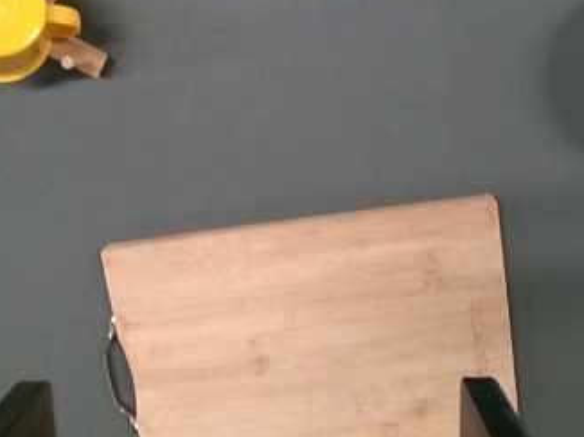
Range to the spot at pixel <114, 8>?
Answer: approximately 552 millimetres
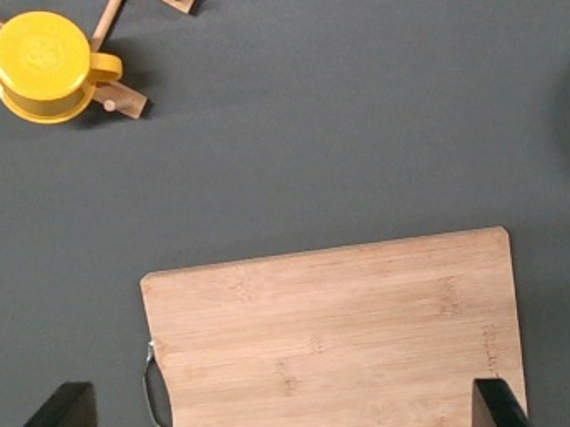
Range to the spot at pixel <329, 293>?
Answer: approximately 580 millimetres
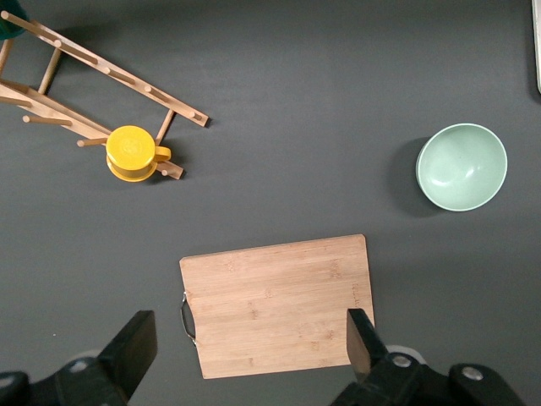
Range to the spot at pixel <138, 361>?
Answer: approximately 131 millimetres
